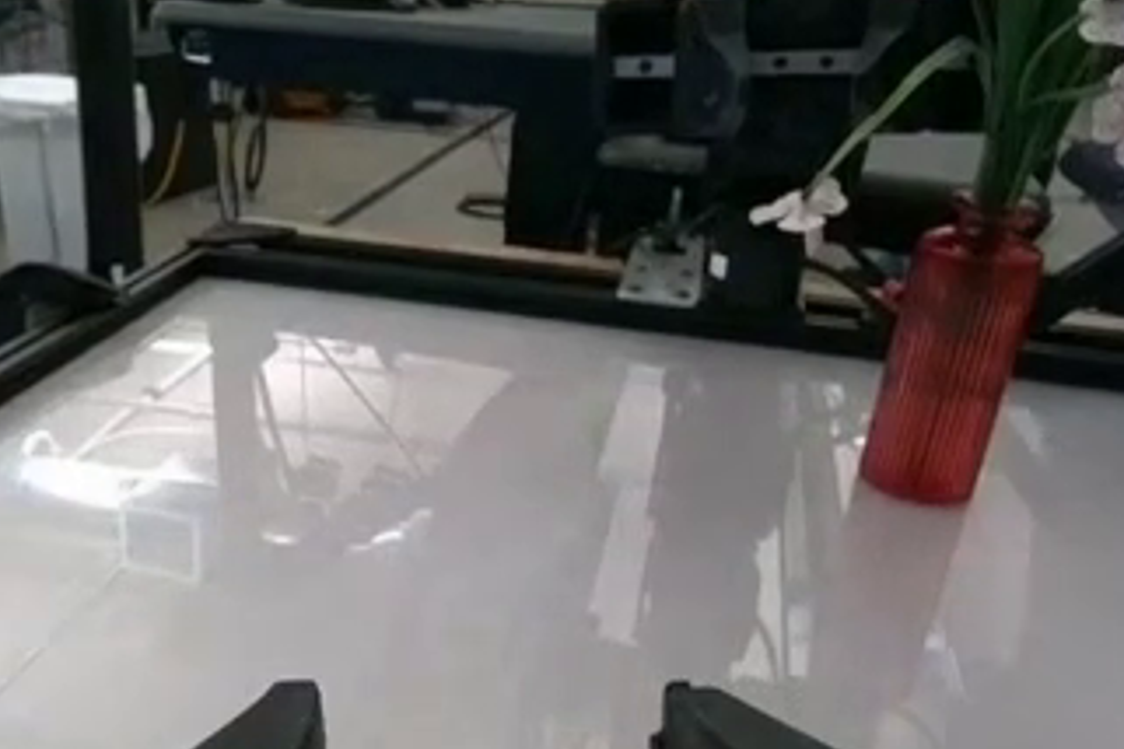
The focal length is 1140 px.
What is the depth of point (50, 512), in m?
0.471
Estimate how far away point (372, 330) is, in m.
0.693
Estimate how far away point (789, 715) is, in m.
0.371
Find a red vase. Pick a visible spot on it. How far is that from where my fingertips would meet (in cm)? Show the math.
Where the fingertips would meet: at (500, 730), depth: about 11.0 cm
Red vase: at (982, 264), depth: about 46.3 cm
Ahead = object depth - fingertip depth = 46.3 - 11.0 = 35.3 cm
Right of the fingertips: about 23.1 cm
Down from the fingertips: about -12.9 cm
Distance = sqrt(ahead^2 + right^2 + down^2) = sqrt(35.3^2 + 23.1^2 + (-12.9)^2) = 44.1 cm
